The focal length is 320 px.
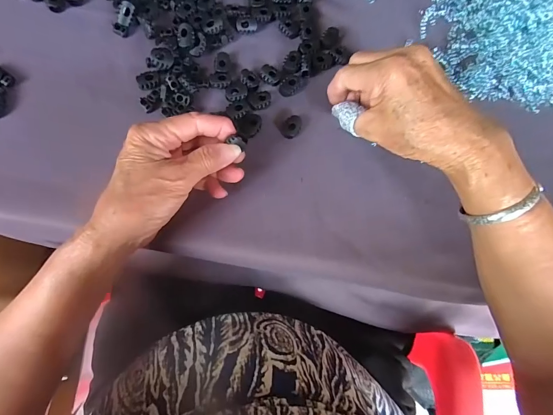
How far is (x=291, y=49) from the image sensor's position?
0.33 meters

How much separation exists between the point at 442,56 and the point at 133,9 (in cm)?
32.9

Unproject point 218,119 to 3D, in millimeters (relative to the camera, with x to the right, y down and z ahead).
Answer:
(-47, -70, 245)

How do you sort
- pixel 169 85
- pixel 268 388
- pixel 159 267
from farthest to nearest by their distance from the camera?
1. pixel 159 267
2. pixel 169 85
3. pixel 268 388

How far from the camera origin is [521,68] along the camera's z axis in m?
0.37

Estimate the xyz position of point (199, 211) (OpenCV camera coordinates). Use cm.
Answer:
(-7.3, 0.4, 29.0)

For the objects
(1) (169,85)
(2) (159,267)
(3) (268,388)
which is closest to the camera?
(3) (268,388)

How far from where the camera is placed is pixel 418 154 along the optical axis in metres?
0.26

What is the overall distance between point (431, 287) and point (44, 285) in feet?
1.10

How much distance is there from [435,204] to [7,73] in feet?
1.37

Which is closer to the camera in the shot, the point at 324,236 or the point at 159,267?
the point at 324,236

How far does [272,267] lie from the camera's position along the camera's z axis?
12.29 inches

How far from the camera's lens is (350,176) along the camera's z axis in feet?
1.03

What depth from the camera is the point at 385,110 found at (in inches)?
10.23

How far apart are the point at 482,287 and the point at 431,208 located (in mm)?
83

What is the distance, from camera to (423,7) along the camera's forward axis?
1.217 ft

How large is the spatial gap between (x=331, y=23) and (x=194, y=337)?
354mm

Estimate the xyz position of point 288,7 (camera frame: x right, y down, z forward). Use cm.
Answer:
(1.1, -21.1, 33.5)

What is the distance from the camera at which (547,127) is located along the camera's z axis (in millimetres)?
399

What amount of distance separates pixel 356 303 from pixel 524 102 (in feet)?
0.94

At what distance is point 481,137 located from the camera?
24.5cm

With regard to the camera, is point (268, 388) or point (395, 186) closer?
point (268, 388)

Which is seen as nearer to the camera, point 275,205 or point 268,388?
point 268,388
